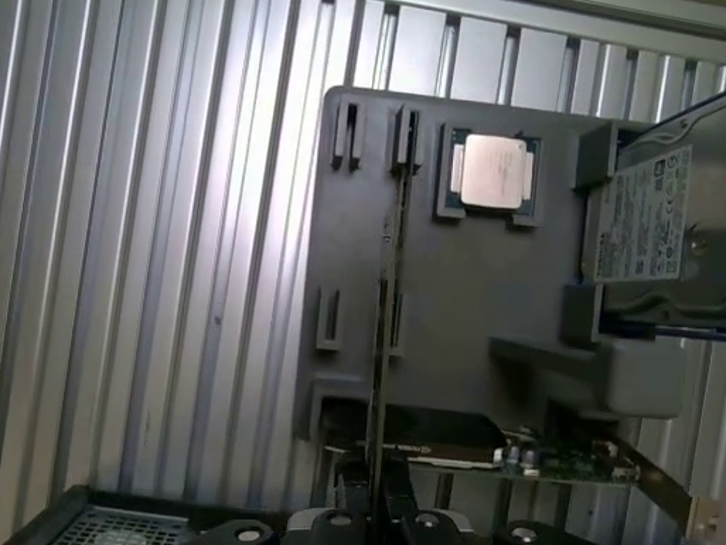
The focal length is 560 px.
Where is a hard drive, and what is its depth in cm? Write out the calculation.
Location: (667, 220)
Endpoints: (680, 115), (680, 327)
Size in pixels = 327 − 115 = 212 px
Real size ≈ 10.2 cm
Distance from the camera = focal length × real size ÷ size in pixels = 560 × 10.2 ÷ 212 = 26.9 cm
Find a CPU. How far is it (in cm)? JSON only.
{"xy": [497, 173], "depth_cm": 32.8}
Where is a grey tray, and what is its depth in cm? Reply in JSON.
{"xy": [469, 320], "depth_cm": 34.2}
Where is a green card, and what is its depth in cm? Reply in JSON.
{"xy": [539, 460], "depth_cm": 28.0}
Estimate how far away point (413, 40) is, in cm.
34.4
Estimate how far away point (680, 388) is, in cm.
21.0
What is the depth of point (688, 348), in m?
0.360
